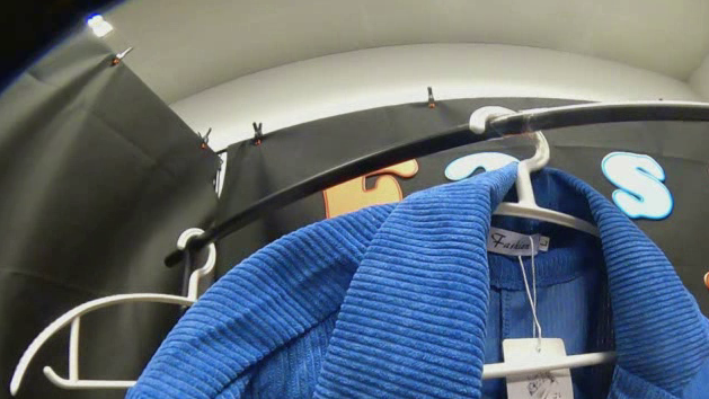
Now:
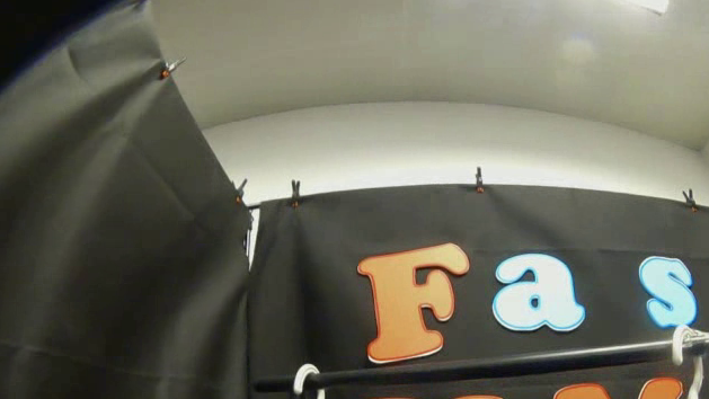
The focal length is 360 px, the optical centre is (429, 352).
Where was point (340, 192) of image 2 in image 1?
[298, 125]
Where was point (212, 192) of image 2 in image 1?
[172, 141]
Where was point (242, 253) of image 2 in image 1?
[212, 189]
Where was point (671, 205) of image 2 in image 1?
[637, 110]
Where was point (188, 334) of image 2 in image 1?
[154, 259]
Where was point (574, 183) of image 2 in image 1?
[533, 92]
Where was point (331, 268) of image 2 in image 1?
[289, 188]
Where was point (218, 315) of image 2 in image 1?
hidden
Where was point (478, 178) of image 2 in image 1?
[429, 96]
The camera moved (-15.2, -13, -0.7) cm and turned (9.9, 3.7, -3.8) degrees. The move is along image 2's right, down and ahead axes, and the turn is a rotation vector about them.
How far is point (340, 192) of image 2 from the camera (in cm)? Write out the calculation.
In image 1: (298, 125)
Lens distortion: too large to triangulate
Depth by eye ≈ 99.4 cm
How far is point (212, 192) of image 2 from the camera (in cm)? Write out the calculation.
In image 1: (172, 141)
Lens distortion: too large to triangulate
Depth by eye ≈ 67.6 cm
